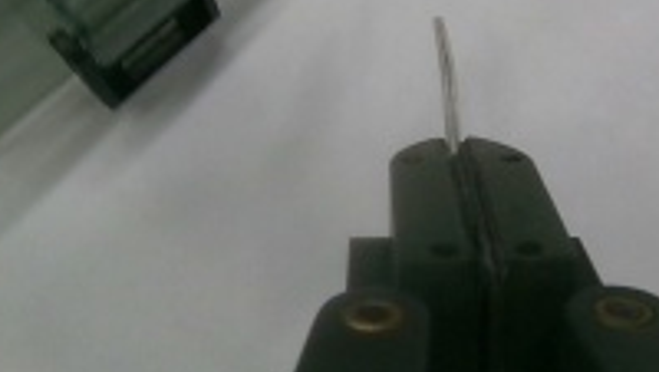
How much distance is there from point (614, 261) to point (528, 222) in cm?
6.5

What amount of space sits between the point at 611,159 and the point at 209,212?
0.266 ft

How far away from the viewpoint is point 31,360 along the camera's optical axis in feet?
0.422

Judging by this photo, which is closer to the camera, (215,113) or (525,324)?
(525,324)

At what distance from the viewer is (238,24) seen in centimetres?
14.2

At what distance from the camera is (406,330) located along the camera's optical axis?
70 mm

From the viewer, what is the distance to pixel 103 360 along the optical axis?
0.129 metres

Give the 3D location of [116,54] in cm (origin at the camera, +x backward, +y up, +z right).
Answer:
(-11.6, 2.1, -3.3)

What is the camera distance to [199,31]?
5.19 inches

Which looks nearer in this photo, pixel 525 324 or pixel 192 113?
pixel 525 324

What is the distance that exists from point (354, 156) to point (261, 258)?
0.086ft

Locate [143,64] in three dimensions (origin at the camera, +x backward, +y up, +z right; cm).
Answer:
(-12.5, 2.1, -3.2)

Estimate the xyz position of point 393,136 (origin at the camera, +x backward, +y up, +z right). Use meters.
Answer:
(-0.140, 0.010, 0.013)

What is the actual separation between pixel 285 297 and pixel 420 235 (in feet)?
0.179

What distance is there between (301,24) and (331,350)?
0.292ft

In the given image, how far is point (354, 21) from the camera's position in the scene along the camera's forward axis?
0.473 feet

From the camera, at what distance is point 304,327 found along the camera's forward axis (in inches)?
5.22

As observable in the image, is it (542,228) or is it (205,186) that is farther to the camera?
(205,186)

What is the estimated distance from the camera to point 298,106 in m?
0.140

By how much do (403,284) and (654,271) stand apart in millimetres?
82

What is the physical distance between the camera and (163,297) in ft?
0.432
